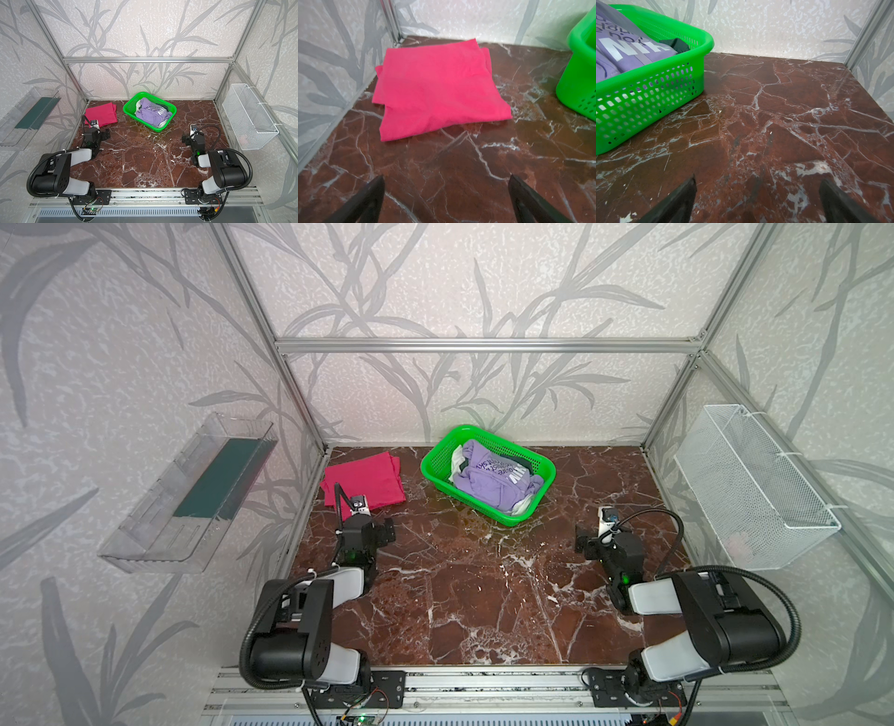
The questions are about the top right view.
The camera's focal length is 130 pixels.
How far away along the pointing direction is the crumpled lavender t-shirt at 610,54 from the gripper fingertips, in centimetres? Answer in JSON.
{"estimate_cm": 13.3}

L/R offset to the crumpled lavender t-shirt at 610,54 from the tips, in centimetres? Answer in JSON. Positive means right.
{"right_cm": -20.2}

